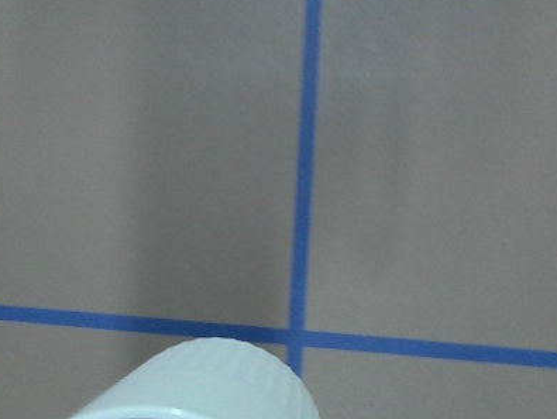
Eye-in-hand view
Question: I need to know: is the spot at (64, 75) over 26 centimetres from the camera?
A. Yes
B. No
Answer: A. Yes

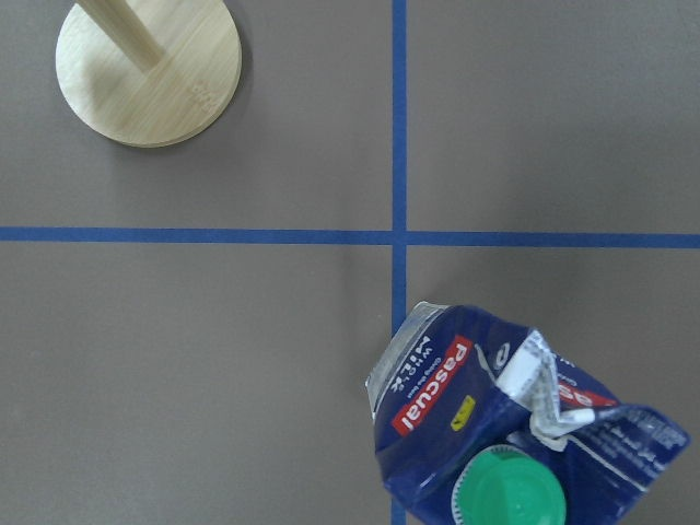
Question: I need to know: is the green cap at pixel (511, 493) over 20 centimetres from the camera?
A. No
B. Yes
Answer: A. No

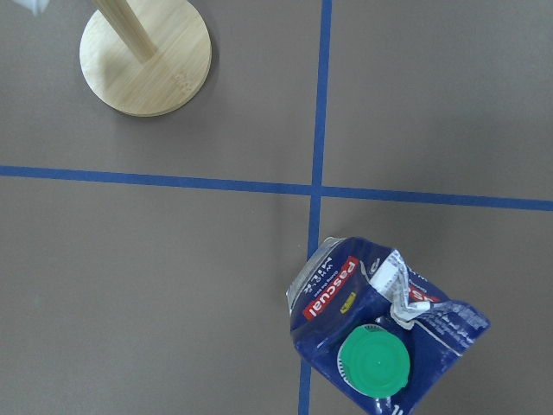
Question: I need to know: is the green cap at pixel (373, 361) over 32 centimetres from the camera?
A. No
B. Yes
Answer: A. No

